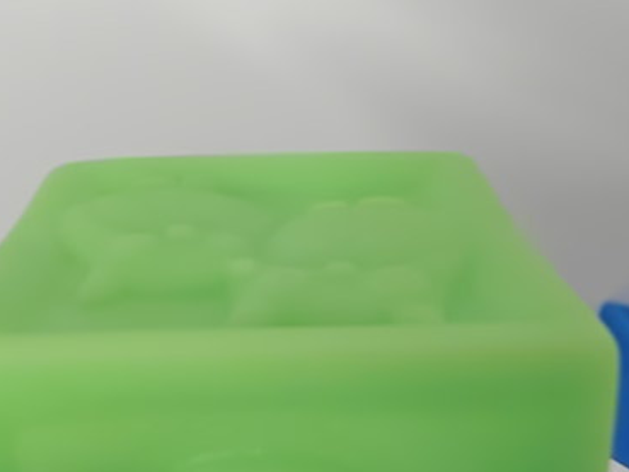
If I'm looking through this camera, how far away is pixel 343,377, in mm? 70 millimetres.
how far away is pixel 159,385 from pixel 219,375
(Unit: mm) 5 millimetres.
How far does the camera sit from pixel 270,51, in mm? 247 millimetres.
